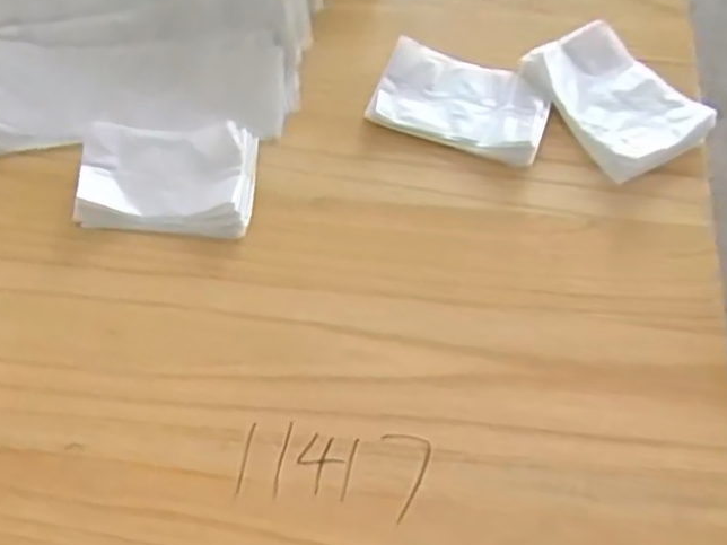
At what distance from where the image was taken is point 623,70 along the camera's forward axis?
66.3 cm

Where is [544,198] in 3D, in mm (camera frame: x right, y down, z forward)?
(128, -53, 604)

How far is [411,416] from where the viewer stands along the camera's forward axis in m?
0.519

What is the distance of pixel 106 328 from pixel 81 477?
0.106 metres

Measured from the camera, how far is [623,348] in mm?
547

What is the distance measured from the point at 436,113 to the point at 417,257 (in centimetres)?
12.9

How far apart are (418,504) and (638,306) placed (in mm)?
202

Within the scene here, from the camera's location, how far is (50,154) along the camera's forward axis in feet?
1.897

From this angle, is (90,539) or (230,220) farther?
(230,220)

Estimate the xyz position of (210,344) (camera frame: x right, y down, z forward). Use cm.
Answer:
(-10.6, 5.0, 52.9)

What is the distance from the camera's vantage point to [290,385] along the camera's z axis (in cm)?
51.9

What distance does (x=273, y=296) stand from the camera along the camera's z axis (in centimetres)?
54.6

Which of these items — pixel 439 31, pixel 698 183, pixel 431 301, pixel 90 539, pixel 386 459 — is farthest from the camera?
pixel 439 31

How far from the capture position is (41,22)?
1.934 feet

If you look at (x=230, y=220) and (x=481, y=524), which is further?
(x=230, y=220)

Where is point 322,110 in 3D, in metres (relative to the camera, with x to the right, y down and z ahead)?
(-0.035, -0.128, 0.625)

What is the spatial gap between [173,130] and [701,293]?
394 mm

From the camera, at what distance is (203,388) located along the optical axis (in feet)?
1.695

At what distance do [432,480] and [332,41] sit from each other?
0.364 meters

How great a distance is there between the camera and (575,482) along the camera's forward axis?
509mm

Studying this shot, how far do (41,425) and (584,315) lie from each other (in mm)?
372

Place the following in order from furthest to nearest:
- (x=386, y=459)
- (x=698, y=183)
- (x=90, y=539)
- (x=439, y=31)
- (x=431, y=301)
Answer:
(x=439, y=31) → (x=698, y=183) → (x=431, y=301) → (x=386, y=459) → (x=90, y=539)

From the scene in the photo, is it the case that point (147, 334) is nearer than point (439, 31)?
Yes
